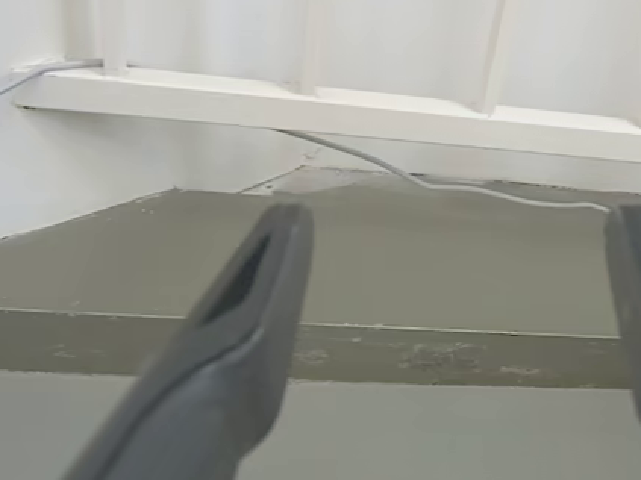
### In this image, which is closer: point (115, 6) or point (391, 258)?
[A] point (115, 6) [B] point (391, 258)
A

### What's the depth to point (434, 383)?
[A] 0.760 metres [B] 1.080 metres
A

### What's the range from the camera to point (502, 12)?
[A] 0.330 metres [B] 1.020 metres [C] 0.481 metres [D] 0.700 metres
D

### Estimate the distance from the camera to point (190, 162).
[A] 1.457 metres [B] 0.359 metres [C] 0.573 metres [D] 0.913 metres
D

